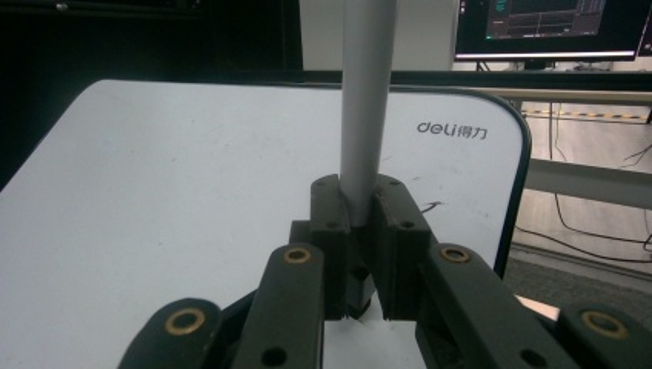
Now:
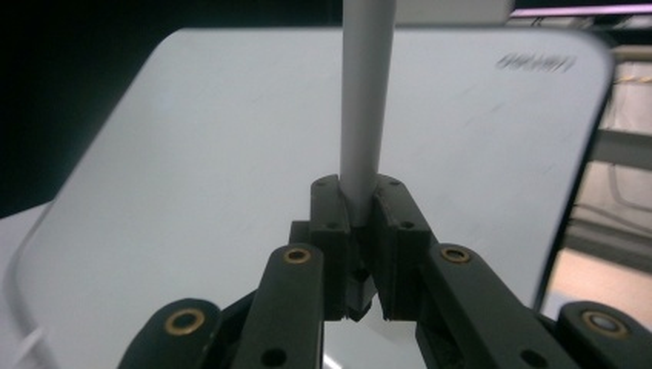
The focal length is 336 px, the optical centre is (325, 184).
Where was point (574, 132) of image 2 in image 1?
[494, 207]
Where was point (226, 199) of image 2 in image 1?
[133, 279]
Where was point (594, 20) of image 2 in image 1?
[525, 65]
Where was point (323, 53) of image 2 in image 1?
[246, 111]
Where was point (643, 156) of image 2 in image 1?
[580, 184]
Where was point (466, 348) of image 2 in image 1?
on the gripper
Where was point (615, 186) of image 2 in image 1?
[560, 213]
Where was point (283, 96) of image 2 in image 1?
[203, 157]
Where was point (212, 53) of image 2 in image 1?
[136, 107]
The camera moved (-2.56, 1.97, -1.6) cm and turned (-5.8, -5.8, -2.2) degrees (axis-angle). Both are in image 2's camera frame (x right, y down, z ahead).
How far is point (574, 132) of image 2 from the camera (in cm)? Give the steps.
Match in image 1: (494, 207)
Lens distortion: small
With the camera's turn undone = (494, 207) rotated by (5.8, 5.8, 2.2) degrees = (538, 181)
Shift in y = 181 - 132 = 49 px
Pixels from centre = 181 - 184 = -3 px
Depth = (focal length * move down - pixels from centre * move ahead) / shift = (336 * 1.97 - (-3) * (-1.6)) / 49 = (661.92 - 4.8) / 49 = 657.12 / 49 = 13.4 cm
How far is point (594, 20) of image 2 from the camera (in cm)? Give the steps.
Match in image 1: (525, 65)
Lens distortion: small
With the camera's turn undone = (525, 65) rotated by (5.8, 5.8, 2.2) degrees = (590, 24)
Shift in x = 590 - 594 = -4 px, too small to triangulate
Depth by eye ~ 125.5 cm
